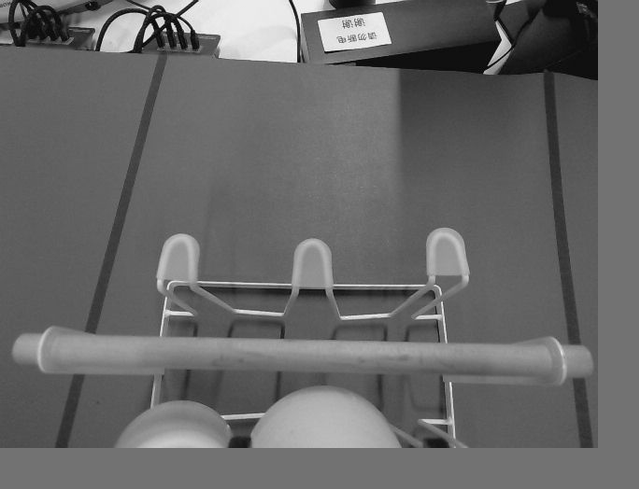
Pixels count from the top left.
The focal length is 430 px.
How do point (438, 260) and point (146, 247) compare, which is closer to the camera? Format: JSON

{"result": "point (438, 260)"}

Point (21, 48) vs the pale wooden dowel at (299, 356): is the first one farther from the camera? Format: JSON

{"result": true}

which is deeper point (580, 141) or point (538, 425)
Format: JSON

{"result": "point (580, 141)"}

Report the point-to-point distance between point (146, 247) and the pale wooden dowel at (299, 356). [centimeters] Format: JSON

{"result_cm": 24.6}

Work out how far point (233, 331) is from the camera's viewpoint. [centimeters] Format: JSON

{"result_cm": 36.0}

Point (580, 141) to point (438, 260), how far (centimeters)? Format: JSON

{"result_cm": 30.1}

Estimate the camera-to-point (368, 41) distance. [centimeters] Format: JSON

{"result_cm": 50.8}

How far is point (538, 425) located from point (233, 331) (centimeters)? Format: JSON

{"result_cm": 25.0}

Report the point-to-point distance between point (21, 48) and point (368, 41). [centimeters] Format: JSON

{"result_cm": 38.6}

